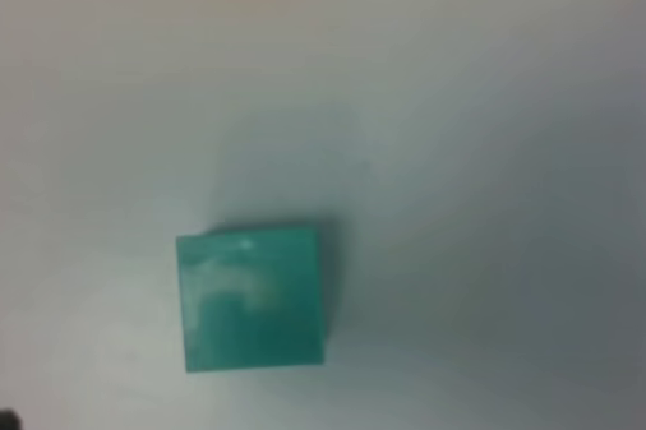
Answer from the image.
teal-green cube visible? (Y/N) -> Y
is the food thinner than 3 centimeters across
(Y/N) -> I can't see the food here.
